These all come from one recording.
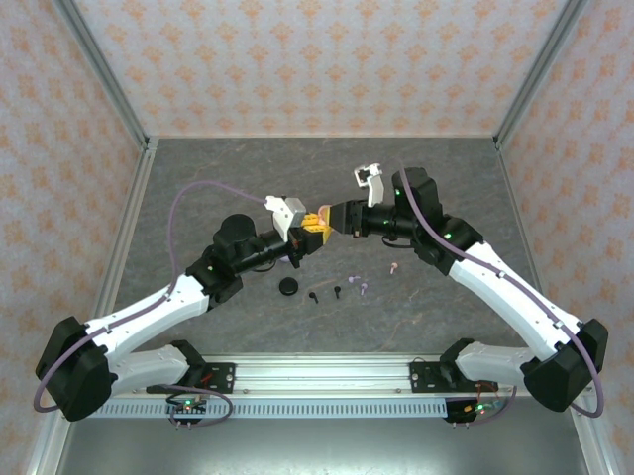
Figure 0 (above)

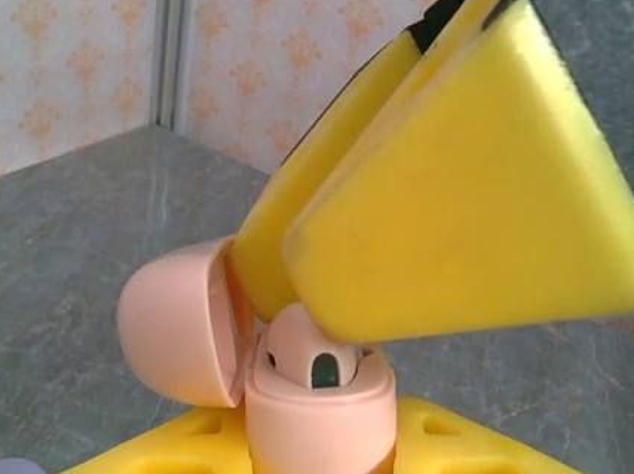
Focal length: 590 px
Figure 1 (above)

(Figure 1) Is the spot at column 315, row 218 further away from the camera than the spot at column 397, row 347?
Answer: No.
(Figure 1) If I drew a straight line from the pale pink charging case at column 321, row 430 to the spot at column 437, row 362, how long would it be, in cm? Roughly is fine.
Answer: 49
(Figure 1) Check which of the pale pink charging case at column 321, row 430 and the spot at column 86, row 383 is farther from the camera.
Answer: spot at column 86, row 383
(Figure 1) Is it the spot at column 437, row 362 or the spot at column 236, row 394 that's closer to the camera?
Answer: spot at column 236, row 394
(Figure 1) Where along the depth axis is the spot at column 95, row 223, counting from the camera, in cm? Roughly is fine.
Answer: 61
